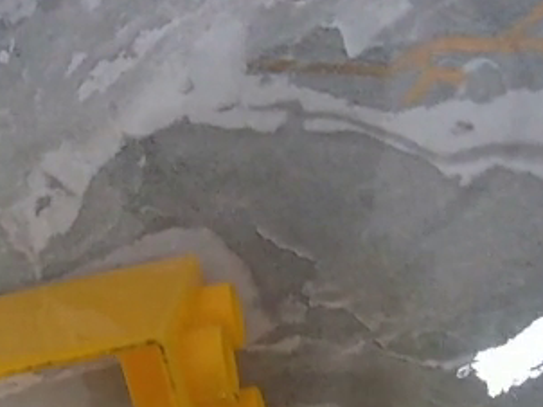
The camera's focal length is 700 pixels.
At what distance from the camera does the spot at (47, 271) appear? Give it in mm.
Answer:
roughly 105 millimeters
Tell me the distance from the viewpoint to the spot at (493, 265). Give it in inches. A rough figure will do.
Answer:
roughly 4 inches
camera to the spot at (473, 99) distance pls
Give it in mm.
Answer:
roughly 101 millimeters
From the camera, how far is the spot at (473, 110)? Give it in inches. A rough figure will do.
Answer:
roughly 4 inches
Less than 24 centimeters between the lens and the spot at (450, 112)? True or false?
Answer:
true
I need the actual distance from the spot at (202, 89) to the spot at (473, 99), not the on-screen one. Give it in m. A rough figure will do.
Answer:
roughly 0.04 meters
